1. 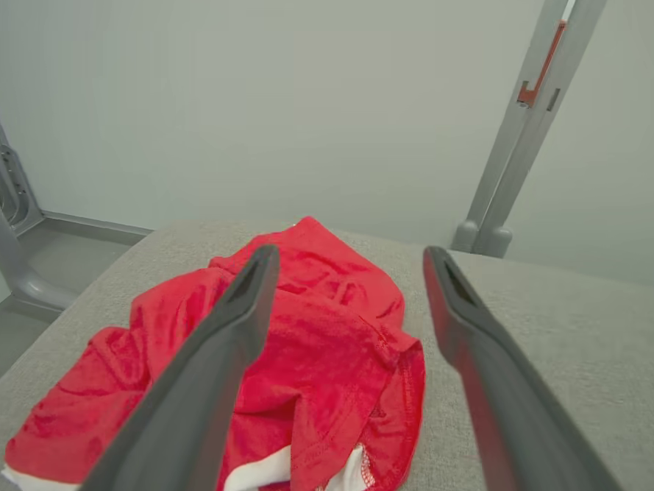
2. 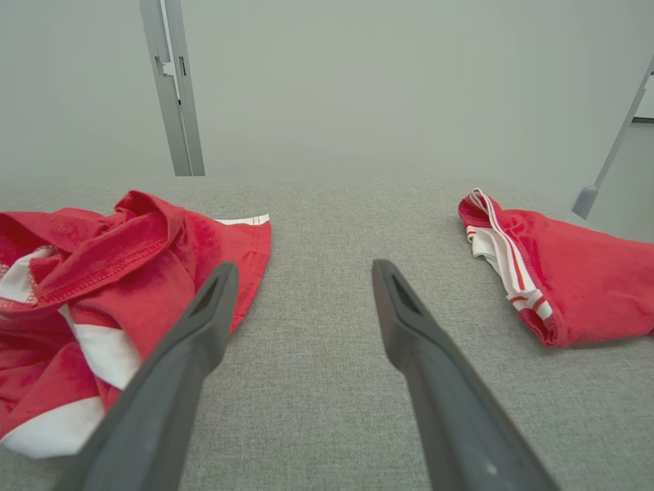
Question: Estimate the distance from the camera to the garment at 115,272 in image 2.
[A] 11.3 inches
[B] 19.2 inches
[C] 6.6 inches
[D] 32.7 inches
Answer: C

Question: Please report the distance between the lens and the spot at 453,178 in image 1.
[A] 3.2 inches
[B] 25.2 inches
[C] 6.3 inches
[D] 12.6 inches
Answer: B

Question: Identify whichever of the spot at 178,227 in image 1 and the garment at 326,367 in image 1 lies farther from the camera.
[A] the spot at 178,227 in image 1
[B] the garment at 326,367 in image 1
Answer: A

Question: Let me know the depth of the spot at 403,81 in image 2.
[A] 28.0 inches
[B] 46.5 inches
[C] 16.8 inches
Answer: A

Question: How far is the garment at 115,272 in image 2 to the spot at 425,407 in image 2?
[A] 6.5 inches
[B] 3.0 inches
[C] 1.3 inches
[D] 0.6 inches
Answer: A

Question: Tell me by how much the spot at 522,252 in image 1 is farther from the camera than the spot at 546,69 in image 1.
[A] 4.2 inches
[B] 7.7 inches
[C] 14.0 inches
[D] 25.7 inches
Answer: B

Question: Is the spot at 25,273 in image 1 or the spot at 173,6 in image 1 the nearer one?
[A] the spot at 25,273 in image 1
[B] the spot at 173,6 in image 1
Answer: B

